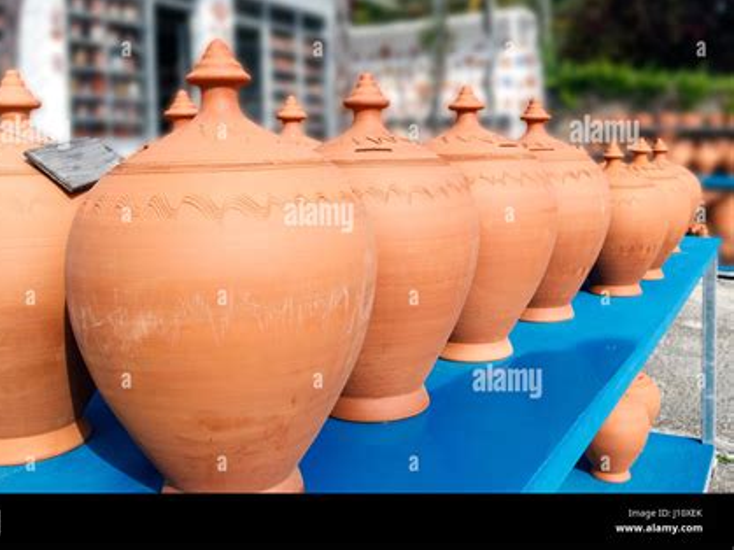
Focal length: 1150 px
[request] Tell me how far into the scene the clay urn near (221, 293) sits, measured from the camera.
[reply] 42.9 inches
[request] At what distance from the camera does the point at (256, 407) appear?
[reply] 44.8 inches
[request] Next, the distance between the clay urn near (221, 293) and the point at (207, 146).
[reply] 6.4 inches
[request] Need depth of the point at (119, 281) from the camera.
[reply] 43.7 inches
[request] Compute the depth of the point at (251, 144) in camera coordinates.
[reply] 45.9 inches
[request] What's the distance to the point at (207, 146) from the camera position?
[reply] 45.6 inches
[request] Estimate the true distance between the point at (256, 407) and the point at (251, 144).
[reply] 10.4 inches
